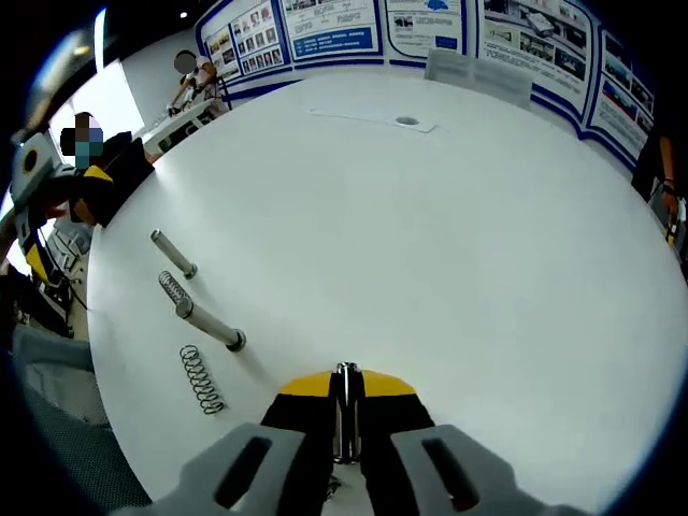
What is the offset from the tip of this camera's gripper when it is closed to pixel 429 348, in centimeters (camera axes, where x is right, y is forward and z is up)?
(4.6, 0.1, 1.1)

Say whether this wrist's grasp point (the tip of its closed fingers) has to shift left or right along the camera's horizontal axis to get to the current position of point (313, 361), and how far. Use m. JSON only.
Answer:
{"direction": "left", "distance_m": 0.025}

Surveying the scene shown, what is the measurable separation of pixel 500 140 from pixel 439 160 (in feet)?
0.60

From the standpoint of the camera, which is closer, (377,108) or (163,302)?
(163,302)

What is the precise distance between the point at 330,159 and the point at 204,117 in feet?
7.85

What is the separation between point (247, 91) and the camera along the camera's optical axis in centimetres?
256.0

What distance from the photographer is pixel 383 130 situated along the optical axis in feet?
0.99

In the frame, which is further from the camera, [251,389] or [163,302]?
[163,302]

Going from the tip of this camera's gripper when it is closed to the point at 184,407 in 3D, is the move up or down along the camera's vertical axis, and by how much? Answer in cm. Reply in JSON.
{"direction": "down", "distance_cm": 4.4}

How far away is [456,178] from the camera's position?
21.8cm

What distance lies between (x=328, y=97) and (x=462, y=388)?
640mm

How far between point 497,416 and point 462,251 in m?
0.13

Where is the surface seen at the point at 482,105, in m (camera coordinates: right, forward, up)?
(0.362, 0.417, 0.433)

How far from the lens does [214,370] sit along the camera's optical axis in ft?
0.42

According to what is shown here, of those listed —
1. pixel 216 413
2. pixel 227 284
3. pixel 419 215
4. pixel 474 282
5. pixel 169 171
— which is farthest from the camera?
pixel 169 171

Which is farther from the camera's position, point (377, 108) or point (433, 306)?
point (377, 108)

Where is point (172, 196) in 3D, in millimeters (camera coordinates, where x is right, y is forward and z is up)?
(-298, 286, 118)

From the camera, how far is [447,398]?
10.7cm

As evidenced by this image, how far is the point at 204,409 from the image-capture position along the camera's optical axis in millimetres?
108

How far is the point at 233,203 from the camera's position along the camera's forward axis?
23.3 cm

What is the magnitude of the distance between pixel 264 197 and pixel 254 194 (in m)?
0.02

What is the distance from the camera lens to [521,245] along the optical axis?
6.31 inches

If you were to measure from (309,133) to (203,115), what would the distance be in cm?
228.6

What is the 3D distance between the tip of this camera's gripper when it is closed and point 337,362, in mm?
12

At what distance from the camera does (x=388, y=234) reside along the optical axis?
180 millimetres

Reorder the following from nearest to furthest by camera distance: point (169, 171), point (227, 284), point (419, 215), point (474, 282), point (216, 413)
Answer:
1. point (216, 413)
2. point (474, 282)
3. point (227, 284)
4. point (419, 215)
5. point (169, 171)

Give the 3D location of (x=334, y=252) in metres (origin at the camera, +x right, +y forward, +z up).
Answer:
(-0.010, 0.176, 0.011)
